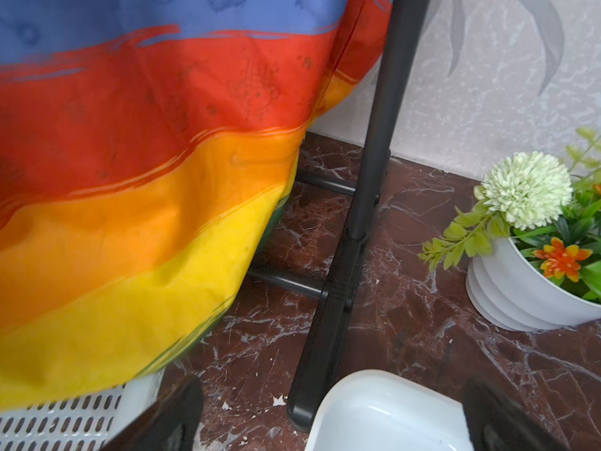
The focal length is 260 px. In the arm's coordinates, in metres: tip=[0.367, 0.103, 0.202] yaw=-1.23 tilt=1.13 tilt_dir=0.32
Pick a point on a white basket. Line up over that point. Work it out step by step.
White basket: at (48, 435)
Where the gripper would land: (323, 423)
Gap right in the picture ≈ -0.236 m
Gap up in the picture ≈ -0.008 m
Picture right, in the arm's axes = (cos(yaw), sin(yaw)) = (cos(-1.23), sin(-1.23)) = (0.334, -0.942)
Picture up, in the arm's axes = (-sin(yaw), cos(yaw)) = (0.942, 0.334)
Move = gap right * picture right + gap up * picture up = -0.236 * (0.334, -0.942) + (-0.008) * (0.942, 0.334) = (-0.086, 0.220) m
Target = tip + move = (0.367, 0.103) + (-0.086, 0.220) = (0.281, 0.323) m
Length of the move = sqrt((-0.086)^2 + 0.220^2) = 0.236 m
Already lined up (within 0.02 m)? 0.236 >= 0.02, so no
